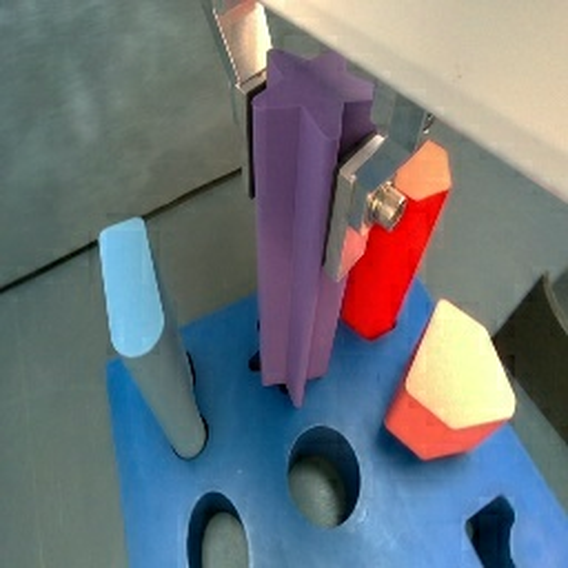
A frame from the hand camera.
Depth of the spot at pixel (520,353) minus depth of the spot at pixel (345,29)? Answer in mm.
Answer: 199
Give the depth of the spot at pixel (147,83) relative to the camera. Answer in mm.
Answer: 338
distance camera the spot at pixel (229,498)
Answer in mm.
Answer: 198
Which is closer: the spot at pixel (271,145), the spot at pixel (251,504)?
Answer: spot at pixel (271,145)
